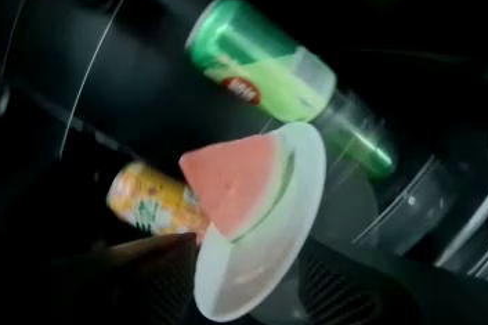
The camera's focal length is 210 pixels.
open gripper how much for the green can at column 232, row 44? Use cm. Approx. 5.5 centimeters.
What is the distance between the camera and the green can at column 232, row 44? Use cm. Approx. 12.8 centimeters.
